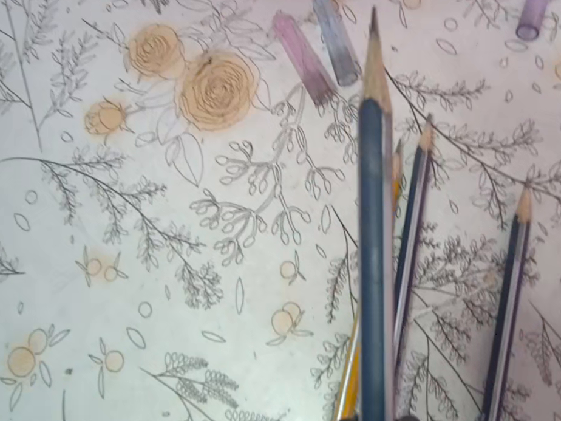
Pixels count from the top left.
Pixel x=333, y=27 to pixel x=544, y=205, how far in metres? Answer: 0.12 metres
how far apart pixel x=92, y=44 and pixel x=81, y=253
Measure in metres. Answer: 0.10 metres
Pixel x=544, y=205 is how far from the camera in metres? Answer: 0.15 metres
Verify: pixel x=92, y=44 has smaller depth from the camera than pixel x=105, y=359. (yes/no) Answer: No
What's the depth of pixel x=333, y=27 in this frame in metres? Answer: 0.19 metres
